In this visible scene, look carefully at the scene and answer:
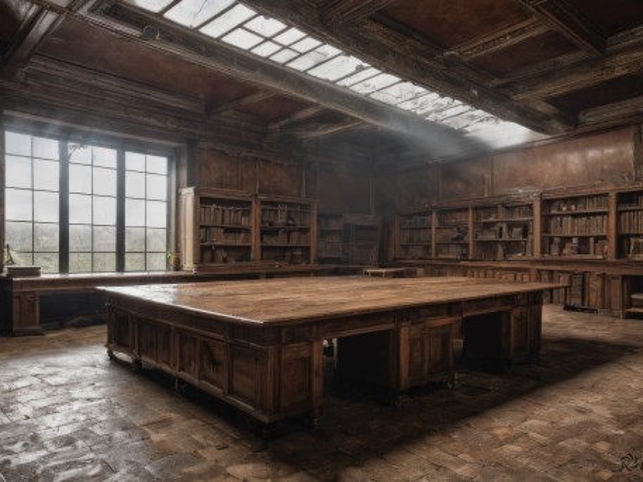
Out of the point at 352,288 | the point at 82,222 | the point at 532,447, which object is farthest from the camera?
the point at 82,222

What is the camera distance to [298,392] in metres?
2.68

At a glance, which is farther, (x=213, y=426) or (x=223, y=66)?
(x=223, y=66)

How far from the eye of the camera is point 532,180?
8544 mm

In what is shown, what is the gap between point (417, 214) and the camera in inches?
408

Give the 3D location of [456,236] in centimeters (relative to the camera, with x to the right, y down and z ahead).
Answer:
(278, -9, 951)

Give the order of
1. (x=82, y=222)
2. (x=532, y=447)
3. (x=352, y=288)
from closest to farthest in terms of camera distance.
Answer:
1. (x=532, y=447)
2. (x=352, y=288)
3. (x=82, y=222)

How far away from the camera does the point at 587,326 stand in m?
6.14

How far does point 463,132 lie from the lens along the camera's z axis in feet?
29.1

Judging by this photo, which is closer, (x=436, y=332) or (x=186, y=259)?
(x=436, y=332)

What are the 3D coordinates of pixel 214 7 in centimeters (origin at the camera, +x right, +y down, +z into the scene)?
(-102, -224, 446)

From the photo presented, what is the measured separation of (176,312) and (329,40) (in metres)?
2.90

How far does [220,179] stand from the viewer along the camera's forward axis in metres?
8.26

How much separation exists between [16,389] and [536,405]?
374 centimetres

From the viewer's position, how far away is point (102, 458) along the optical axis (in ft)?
7.68

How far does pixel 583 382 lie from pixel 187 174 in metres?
6.48

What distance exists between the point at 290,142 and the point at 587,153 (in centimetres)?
537

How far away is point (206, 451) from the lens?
7.97 ft

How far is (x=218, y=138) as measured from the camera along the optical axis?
824cm

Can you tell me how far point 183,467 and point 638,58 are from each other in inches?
229

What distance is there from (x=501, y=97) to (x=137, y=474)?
20.5 ft

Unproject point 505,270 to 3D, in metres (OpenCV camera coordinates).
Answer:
(3.40, 0.54, 8.53)
